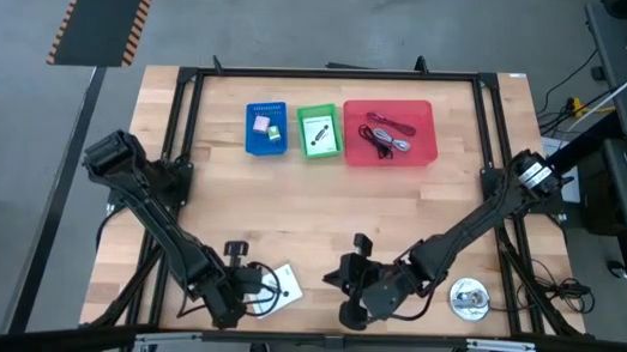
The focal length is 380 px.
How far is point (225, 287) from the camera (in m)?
0.728
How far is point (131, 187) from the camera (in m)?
0.638
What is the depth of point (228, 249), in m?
0.874
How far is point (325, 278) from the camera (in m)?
0.829
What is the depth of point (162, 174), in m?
0.895
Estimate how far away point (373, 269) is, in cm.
75.6
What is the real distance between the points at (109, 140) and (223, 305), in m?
0.358
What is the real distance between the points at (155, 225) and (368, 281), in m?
0.406
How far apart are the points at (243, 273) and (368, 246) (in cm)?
27.2
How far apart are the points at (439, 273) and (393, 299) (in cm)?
10.0
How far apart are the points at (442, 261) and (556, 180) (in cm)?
24.2
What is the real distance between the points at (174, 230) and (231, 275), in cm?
19.3
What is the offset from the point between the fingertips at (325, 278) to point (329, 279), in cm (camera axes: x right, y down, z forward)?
0.8, -0.4, -1.8
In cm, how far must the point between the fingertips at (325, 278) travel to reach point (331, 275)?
2.4
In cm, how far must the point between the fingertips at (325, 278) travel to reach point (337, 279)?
4.4
